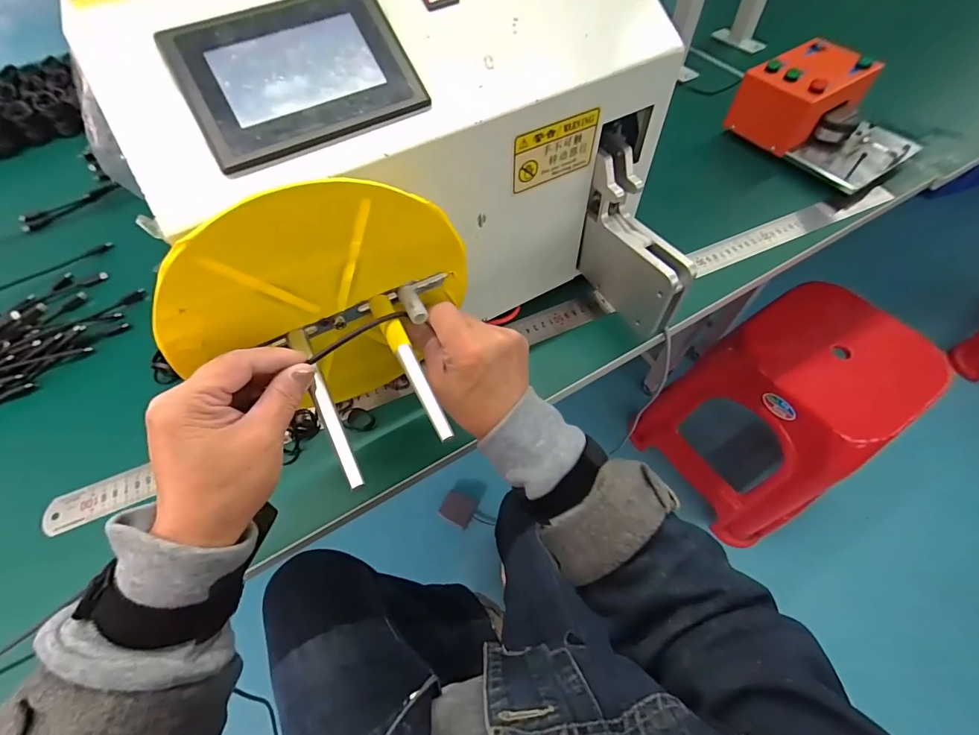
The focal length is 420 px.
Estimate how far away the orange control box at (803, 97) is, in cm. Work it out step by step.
Edge pixels: (738, 136), (857, 52)
Real size: about 20.8 cm
Size in pixels = sqrt((857 - 738)^2 + (136 - 52)^2) = 146 px
Depth = focal length * real size / size in pixels = 420 * 20.8 / 146 = 59.8 cm
